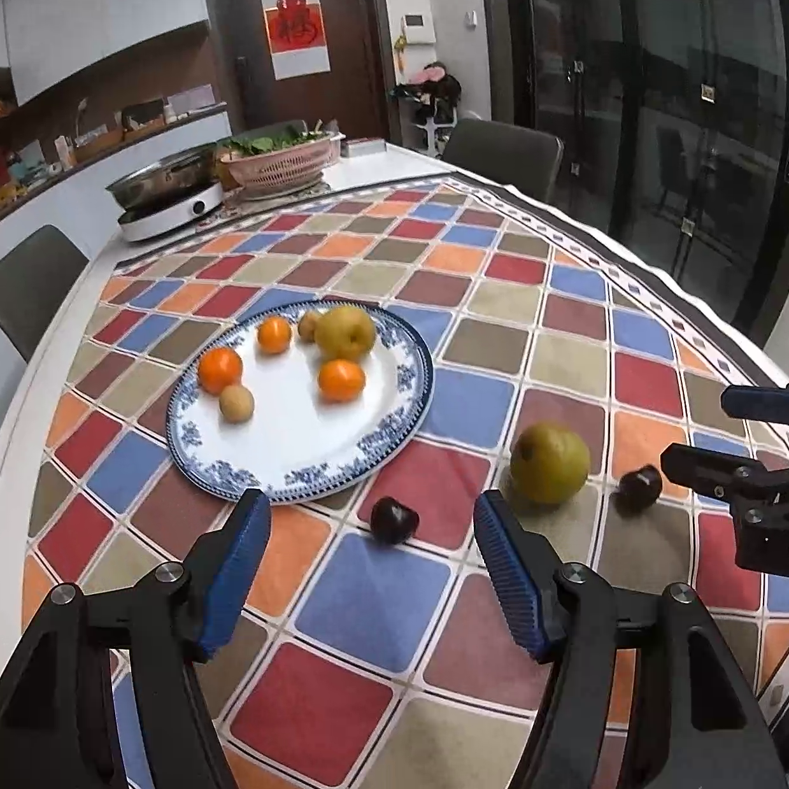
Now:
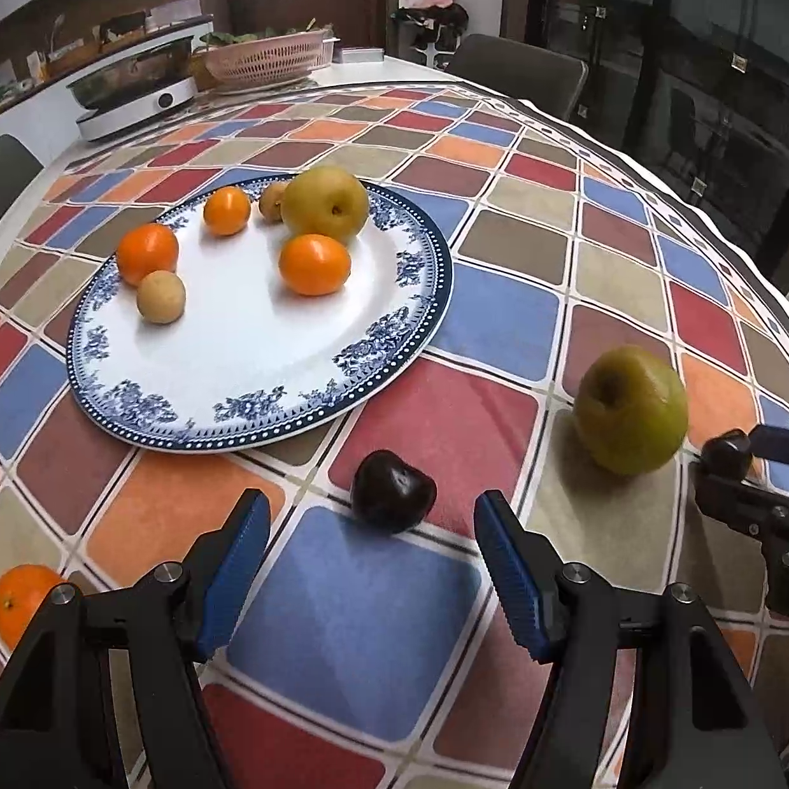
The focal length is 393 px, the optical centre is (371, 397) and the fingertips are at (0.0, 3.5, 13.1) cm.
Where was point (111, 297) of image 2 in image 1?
[194, 399]
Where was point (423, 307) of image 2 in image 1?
[413, 407]
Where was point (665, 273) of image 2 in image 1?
[613, 345]
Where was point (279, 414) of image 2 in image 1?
[325, 479]
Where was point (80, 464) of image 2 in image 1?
[191, 516]
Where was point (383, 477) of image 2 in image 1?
[386, 512]
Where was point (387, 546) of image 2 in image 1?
[391, 554]
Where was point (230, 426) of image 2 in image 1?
[296, 487]
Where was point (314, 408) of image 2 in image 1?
[347, 475]
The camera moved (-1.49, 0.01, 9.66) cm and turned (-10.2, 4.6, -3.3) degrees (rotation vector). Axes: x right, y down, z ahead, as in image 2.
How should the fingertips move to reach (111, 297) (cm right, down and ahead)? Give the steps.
Match in image 1: (194, 399)
Lens distortion: too large to triangulate
Depth by eye ~ 19.1 cm
Right of the camera ~ -15.6 cm
Down from the camera ~ -6.0 cm
Offset = (right, down, depth) - fingertips = (-15.6, -6.0, 19.1) - (0.0, 3.5, 13.1) = (-15.6, -9.5, 6.0) cm
Between the fingers? no
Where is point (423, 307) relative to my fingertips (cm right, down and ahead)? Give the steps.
Match in image 1: (413, 407)
Lens distortion: small
With the camera's turn undone = (413, 407) rotated by (10.2, -4.6, 3.3) degrees = (383, 338)
Disparity in x = 383 - 423 = -40 px
Pixels from centre = 383 - 371 = 12 px
Depth = (focal length * move right - pixels from centre * move ahead) / disparity = (393 * (-1.49) - 12 * 9.66) / (-40) = (-585.57 - 115.92) / (-40) = -701.49 / (-40) = 17.5 cm
Right of the camera = (x - centre x) * depth / focal length = (423 - 371) * 17.5 / 393 = 2.3 cm
Down from the camera = (y - centre y) * depth / focal length = (307 - 397) * 17.5 / 393 = -4.0 cm
Offset = (right, down, depth) - fingertips = (2.3, -4.0, 17.5) - (0.0, 3.5, 13.1) = (2.3, -7.5, 4.4) cm
Between the fingers? no
